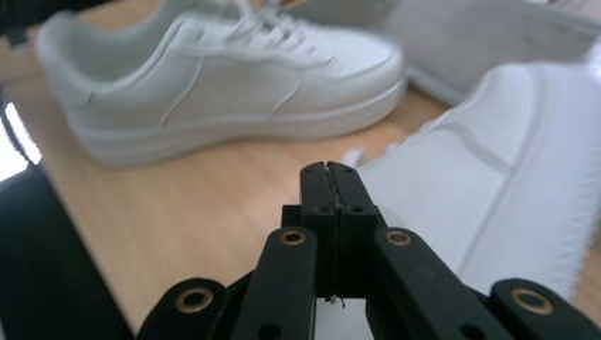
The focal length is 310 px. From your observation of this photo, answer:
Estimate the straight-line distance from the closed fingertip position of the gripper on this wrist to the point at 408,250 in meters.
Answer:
0.05

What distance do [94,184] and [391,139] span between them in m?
0.24

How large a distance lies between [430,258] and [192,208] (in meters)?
0.20

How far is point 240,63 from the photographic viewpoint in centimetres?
20.6

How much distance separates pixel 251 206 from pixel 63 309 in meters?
0.13

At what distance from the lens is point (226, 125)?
240 mm

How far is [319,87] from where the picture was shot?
231 mm

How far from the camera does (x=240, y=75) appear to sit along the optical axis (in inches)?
8.32

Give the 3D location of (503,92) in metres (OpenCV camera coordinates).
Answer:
(0.108, -0.041, 0.161)

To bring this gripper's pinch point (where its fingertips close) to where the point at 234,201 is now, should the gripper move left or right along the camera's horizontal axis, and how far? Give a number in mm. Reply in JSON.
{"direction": "left", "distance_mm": 58}

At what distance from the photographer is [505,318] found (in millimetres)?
50

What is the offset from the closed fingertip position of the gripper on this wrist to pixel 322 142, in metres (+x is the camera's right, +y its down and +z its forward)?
(0.011, -0.030, 0.154)

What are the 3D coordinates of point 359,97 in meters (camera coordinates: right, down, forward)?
(0.047, -0.057, 0.244)

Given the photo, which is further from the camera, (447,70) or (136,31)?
(447,70)

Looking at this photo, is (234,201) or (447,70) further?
(447,70)

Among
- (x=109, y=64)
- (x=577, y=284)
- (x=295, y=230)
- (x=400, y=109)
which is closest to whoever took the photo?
(x=295, y=230)

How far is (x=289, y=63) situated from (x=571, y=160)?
16.7cm

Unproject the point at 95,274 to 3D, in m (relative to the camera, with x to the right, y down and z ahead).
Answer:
(-0.132, 0.068, 0.197)

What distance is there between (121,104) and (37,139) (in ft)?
0.44

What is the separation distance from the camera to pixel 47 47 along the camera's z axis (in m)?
0.19

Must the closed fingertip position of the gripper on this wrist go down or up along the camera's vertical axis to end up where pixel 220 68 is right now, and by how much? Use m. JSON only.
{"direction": "up", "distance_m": 0.073}

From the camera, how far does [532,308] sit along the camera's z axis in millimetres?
49

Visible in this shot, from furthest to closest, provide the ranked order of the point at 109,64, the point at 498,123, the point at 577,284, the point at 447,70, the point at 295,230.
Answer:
the point at 447,70
the point at 109,64
the point at 577,284
the point at 498,123
the point at 295,230

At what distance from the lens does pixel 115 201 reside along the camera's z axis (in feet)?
0.75

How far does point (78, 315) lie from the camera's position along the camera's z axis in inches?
7.18

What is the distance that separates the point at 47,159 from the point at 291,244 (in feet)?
0.92

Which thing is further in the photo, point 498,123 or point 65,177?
point 65,177
